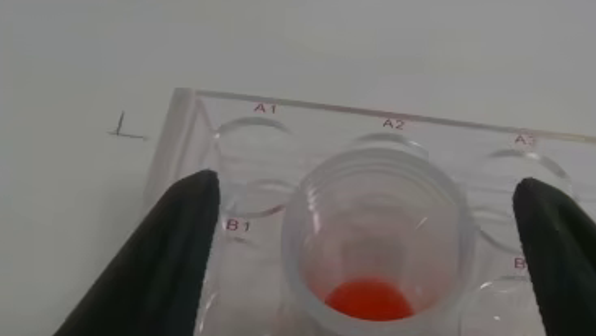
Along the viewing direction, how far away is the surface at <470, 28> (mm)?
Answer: About 258 millimetres.
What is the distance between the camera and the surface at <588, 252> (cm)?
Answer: It's 8.8 centimetres away.
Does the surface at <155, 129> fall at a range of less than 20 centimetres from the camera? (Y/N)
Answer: N.
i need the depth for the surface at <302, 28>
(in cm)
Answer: Close to 26.3 centimetres.
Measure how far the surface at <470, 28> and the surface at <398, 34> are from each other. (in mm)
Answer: approx 35 millimetres
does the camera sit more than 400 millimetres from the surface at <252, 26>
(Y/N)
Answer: N.
